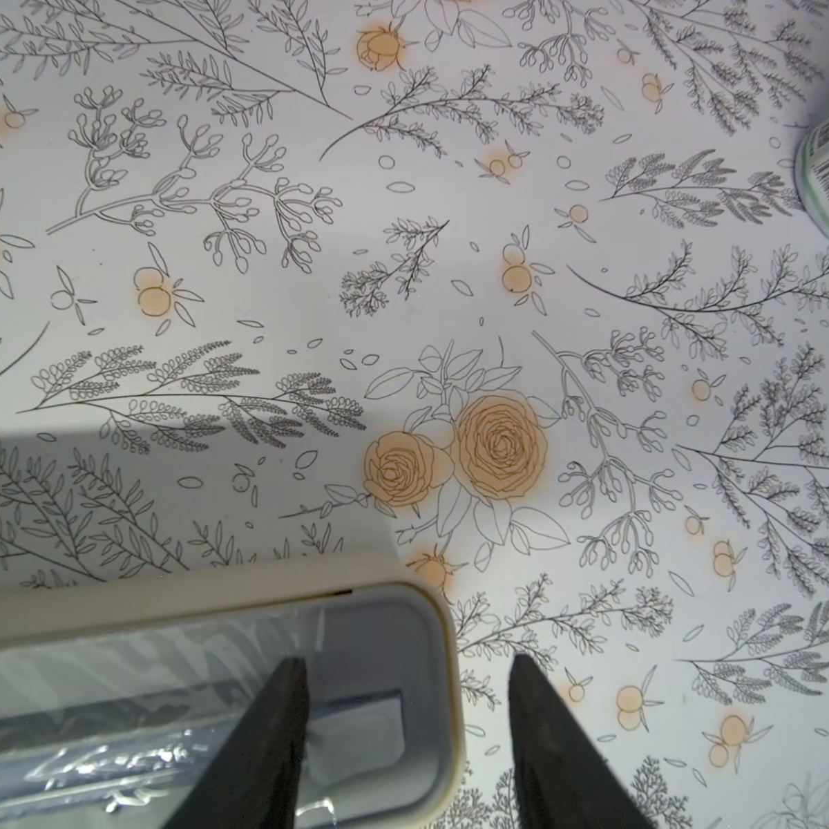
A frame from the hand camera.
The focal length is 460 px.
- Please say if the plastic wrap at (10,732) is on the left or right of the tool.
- Left.
